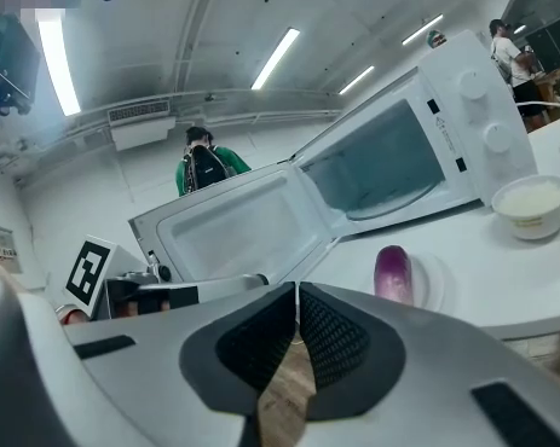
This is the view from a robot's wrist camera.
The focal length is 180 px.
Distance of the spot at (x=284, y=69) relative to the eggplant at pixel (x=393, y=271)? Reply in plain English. Close to 480 centimeters.
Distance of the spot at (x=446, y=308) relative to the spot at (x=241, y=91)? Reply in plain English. Close to 384 centimeters.
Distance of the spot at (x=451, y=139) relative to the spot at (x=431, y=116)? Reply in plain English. Close to 5 centimeters.
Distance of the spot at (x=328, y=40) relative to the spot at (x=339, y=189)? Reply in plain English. Close to 471 centimeters.
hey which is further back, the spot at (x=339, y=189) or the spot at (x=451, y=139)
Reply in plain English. That's the spot at (x=339, y=189).
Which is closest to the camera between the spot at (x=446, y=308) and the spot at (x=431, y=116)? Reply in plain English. That would be the spot at (x=446, y=308).
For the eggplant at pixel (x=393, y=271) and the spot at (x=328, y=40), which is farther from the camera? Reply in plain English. Farther: the spot at (x=328, y=40)
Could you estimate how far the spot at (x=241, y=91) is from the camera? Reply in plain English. Maybe 286 centimeters.
